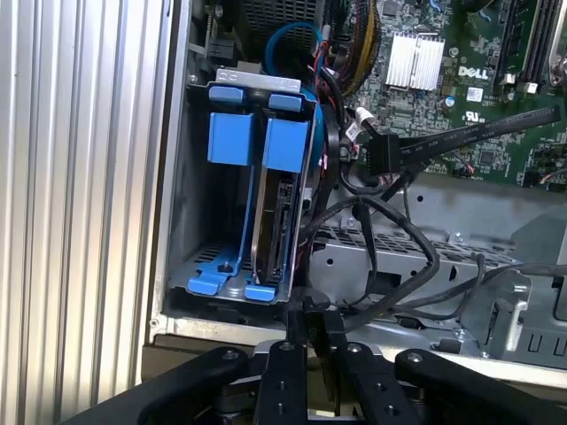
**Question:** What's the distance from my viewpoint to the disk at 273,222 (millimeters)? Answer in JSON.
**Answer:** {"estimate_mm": 195}

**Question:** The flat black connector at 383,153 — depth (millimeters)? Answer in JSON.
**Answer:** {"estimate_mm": 126}

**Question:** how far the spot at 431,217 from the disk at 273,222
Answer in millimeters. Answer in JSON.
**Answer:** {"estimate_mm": 205}

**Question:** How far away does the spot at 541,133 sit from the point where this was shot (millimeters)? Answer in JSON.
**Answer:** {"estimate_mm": 311}

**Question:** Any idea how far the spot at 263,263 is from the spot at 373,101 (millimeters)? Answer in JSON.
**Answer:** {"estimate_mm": 194}

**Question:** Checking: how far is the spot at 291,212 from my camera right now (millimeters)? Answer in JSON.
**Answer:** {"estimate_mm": 195}

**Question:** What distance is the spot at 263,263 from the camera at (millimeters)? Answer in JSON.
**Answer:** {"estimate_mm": 198}

